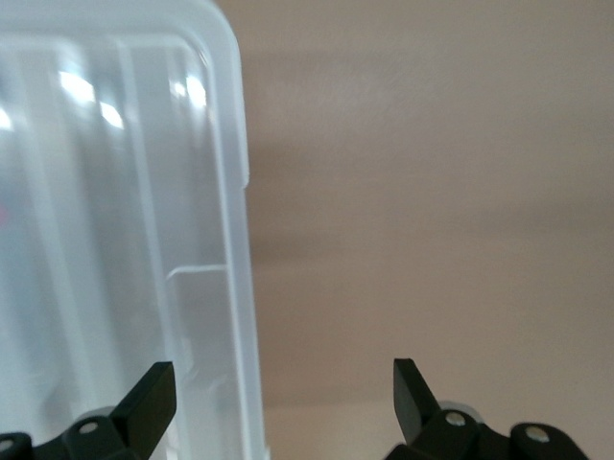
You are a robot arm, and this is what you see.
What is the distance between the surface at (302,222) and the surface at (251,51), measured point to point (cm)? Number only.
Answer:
18.2
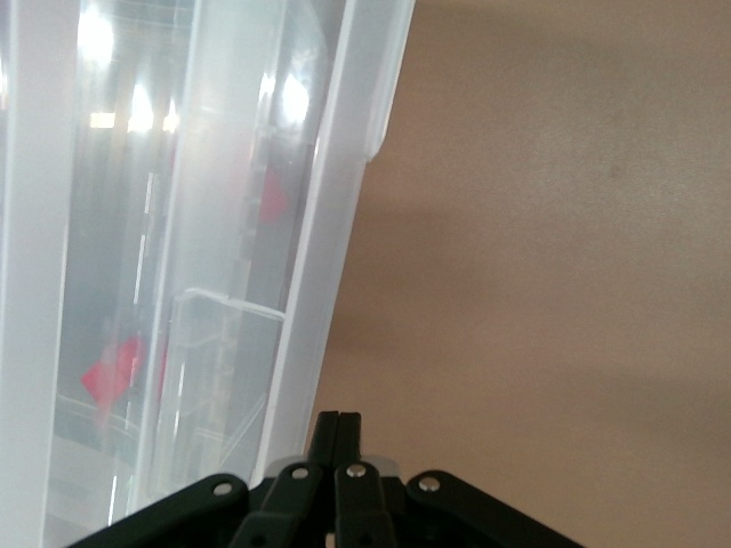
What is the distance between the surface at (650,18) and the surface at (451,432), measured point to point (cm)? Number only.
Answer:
29.1
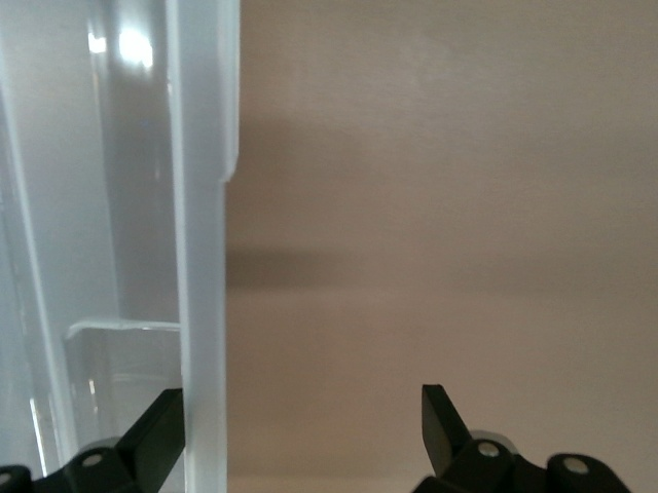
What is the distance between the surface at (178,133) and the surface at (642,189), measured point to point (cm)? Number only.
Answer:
33.6
